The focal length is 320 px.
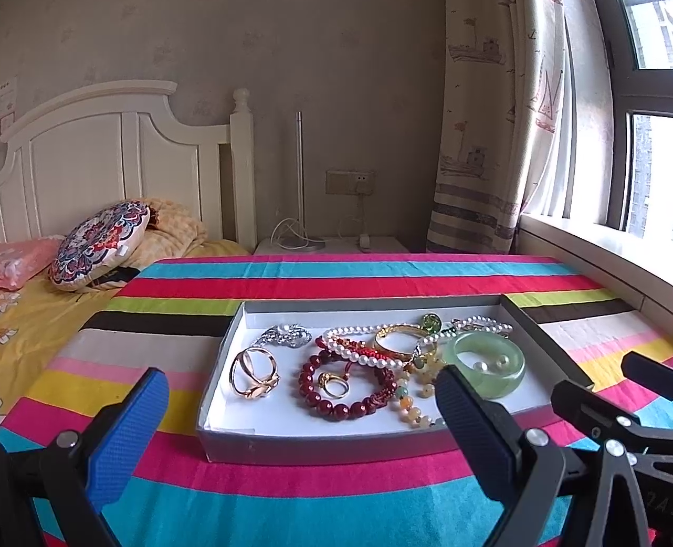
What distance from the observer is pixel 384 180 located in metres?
1.167

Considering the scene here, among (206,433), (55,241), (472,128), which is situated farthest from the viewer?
(55,241)

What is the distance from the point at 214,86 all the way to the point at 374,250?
2.698 ft

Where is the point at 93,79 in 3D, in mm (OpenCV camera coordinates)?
(-971, -823, 869)

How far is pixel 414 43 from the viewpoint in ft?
3.236

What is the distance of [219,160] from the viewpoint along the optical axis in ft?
3.454

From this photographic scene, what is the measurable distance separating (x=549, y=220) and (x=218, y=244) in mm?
994

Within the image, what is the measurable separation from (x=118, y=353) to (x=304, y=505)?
236mm

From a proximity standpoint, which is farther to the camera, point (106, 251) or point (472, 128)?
point (472, 128)

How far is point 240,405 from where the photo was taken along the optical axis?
0.710ft

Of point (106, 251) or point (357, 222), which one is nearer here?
point (106, 251)

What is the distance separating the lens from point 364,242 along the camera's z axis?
3.470ft

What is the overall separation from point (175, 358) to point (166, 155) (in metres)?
1.009

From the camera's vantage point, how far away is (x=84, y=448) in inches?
2.11

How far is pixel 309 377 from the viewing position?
0.240 metres

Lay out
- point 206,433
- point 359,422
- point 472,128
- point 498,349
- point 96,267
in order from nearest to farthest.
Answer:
point 206,433
point 359,422
point 498,349
point 96,267
point 472,128

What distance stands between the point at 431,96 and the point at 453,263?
0.863m

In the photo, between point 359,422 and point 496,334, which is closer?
point 359,422

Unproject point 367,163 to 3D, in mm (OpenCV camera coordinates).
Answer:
(118, -400, 1137)

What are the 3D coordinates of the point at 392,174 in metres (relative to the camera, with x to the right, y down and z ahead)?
(0.213, -0.369, 1.161)

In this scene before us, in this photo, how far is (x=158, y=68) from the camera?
91.2 centimetres

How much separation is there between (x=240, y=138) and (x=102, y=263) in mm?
615

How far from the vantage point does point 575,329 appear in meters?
0.323
